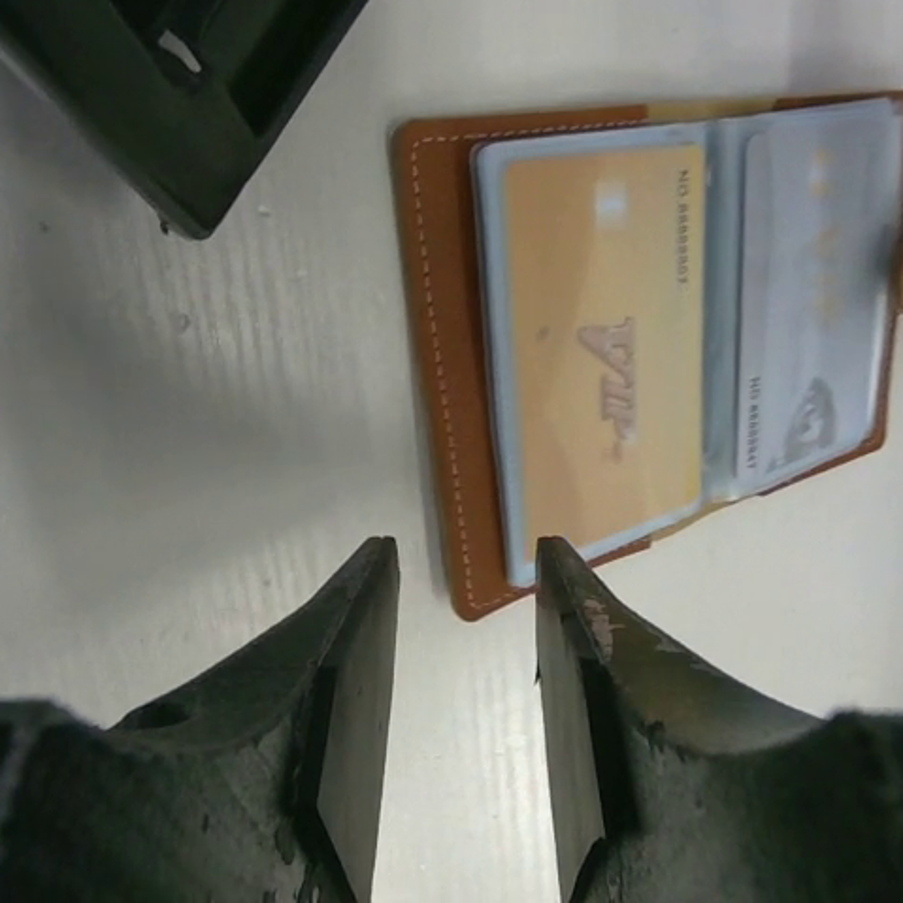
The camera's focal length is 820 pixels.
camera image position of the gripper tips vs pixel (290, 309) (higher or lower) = Lower.
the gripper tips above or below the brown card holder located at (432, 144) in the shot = Below.
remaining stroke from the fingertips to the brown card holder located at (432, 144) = 6.1 centimetres.
